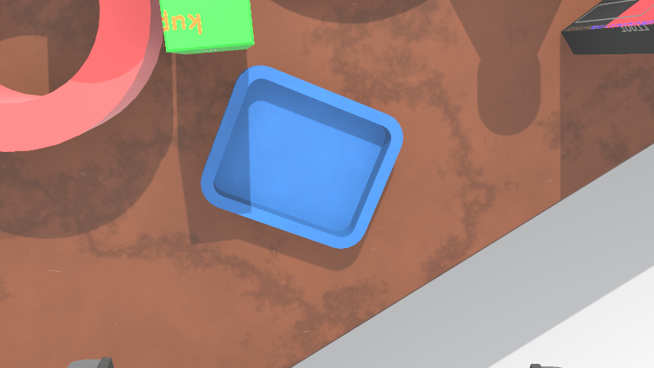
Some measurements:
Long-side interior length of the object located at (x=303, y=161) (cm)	7.4
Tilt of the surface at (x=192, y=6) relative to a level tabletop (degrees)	0
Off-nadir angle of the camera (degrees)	15
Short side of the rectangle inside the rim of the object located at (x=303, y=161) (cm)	5.9
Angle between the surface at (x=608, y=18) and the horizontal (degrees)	90
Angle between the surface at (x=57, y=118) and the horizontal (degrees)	0
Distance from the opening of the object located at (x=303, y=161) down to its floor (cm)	1.1
